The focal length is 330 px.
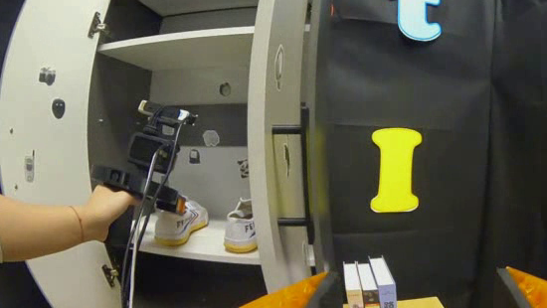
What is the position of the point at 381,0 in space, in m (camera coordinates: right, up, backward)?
(0.332, 0.614, -0.955)

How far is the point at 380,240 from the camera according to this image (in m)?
1.042

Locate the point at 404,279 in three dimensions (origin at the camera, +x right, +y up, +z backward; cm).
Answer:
(44.2, -54.9, -104.5)

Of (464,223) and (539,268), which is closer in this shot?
(539,268)

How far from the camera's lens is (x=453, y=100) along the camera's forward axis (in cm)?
95.2

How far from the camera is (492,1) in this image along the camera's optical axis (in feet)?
2.894

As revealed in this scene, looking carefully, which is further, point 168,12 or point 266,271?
point 168,12

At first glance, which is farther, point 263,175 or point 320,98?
point 320,98

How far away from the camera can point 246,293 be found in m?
0.742

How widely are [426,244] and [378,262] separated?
1.392 ft

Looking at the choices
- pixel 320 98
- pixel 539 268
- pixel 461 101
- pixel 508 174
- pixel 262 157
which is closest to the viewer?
pixel 262 157

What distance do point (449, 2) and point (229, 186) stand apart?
1.036 m

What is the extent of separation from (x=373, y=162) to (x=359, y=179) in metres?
0.080

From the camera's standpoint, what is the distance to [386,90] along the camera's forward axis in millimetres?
983

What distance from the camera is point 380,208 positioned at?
1029 mm

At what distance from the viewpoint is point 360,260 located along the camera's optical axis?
1.056 metres

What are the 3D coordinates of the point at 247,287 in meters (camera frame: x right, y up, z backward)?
(-0.101, -0.384, -0.776)

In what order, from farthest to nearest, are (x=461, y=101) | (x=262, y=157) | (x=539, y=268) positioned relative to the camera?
(x=461, y=101) > (x=539, y=268) > (x=262, y=157)

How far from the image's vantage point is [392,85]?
98.0 cm

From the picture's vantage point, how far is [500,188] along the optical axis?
2.891 ft

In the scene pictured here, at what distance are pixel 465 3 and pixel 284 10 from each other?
101.2 centimetres

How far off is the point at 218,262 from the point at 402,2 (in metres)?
1.120

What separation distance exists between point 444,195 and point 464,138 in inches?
9.70
